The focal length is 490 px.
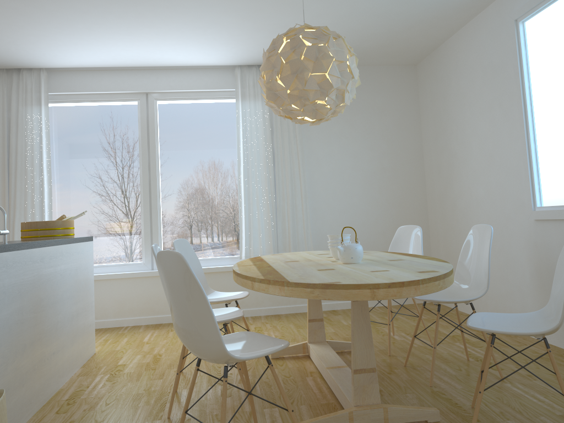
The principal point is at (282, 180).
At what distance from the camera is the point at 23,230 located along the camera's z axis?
12.0 ft

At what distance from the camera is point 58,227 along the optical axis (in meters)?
3.68

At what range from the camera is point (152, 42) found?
4.52m

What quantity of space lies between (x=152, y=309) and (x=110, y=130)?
195 centimetres

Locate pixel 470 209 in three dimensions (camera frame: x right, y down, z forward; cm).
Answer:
(177, 27, 457)

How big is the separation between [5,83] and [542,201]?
5115mm

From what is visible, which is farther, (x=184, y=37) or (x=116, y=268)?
(x=116, y=268)

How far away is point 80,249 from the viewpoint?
369 cm

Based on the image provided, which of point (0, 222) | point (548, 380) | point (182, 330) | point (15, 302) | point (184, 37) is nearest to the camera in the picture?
point (182, 330)

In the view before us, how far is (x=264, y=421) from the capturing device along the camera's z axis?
95.9 inches

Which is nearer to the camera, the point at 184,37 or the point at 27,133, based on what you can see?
the point at 184,37

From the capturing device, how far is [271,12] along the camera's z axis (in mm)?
4022

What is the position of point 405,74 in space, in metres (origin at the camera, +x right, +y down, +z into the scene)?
(1.43, -1.23, 5.63)

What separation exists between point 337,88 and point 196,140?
9.14 ft

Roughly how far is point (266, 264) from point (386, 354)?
120 cm

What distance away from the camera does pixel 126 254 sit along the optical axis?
5167 millimetres

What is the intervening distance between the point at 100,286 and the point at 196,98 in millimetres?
2238

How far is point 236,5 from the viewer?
12.6 feet

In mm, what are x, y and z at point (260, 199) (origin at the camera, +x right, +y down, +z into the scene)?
(-226, 196, 5194)

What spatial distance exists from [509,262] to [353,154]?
6.77 feet

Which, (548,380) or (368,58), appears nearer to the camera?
(548,380)

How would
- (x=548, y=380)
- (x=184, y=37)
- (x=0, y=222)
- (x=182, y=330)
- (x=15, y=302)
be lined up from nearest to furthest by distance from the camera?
(x=182, y=330) < (x=15, y=302) < (x=548, y=380) < (x=184, y=37) < (x=0, y=222)

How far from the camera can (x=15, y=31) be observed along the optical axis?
4.11m
